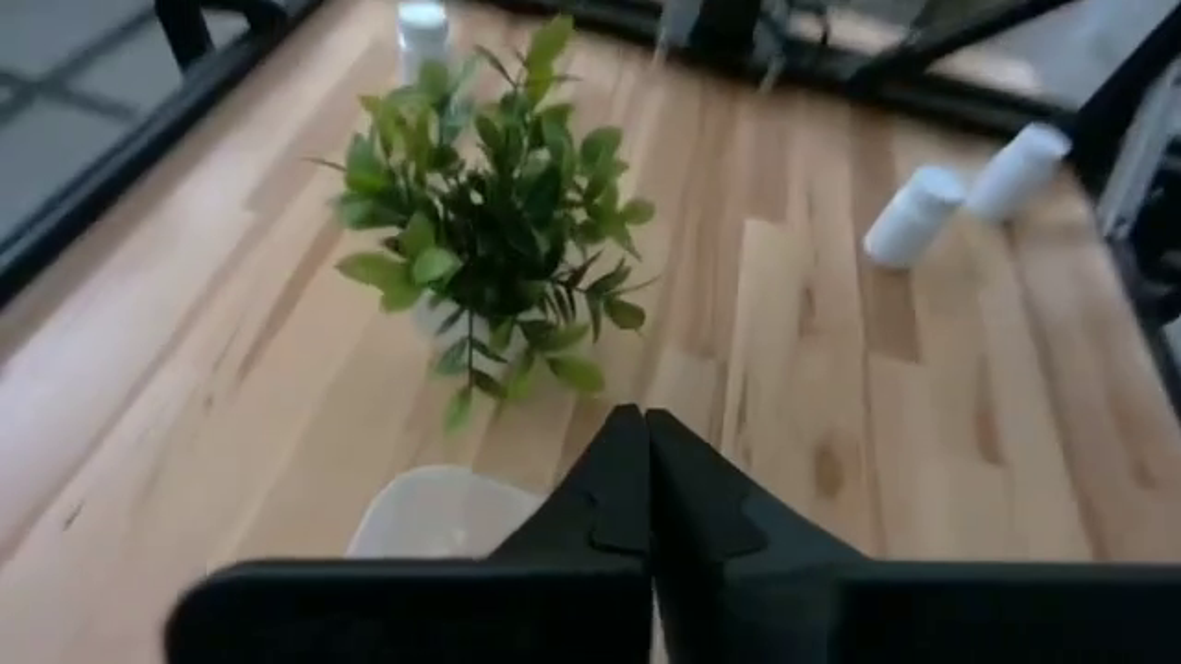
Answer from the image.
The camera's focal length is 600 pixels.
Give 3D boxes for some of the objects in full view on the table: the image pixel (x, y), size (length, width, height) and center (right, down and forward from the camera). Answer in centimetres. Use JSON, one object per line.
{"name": "green potted plant", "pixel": [506, 235], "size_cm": [34.7, 13.7, 15.0], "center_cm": [-3.5, -12.5, 36.8]}

